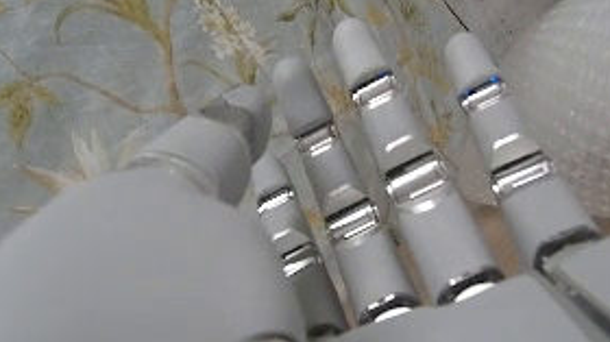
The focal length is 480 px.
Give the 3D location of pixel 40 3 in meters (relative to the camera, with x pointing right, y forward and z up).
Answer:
(-0.230, 0.447, 0.134)

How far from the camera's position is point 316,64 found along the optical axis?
643mm

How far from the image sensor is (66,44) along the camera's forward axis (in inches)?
17.58

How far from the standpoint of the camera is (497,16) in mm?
909

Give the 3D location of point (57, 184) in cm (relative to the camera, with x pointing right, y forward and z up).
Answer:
(-19.7, 40.3, -1.1)

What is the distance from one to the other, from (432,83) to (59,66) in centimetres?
52.7

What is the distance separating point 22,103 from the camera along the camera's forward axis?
407mm

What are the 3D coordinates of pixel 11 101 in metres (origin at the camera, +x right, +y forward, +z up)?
(-0.231, 0.403, 0.050)

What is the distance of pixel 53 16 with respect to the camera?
0.450 m

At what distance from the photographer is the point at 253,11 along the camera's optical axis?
611 millimetres

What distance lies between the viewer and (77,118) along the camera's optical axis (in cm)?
42.8

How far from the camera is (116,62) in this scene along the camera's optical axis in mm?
469

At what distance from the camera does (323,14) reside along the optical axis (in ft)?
2.283
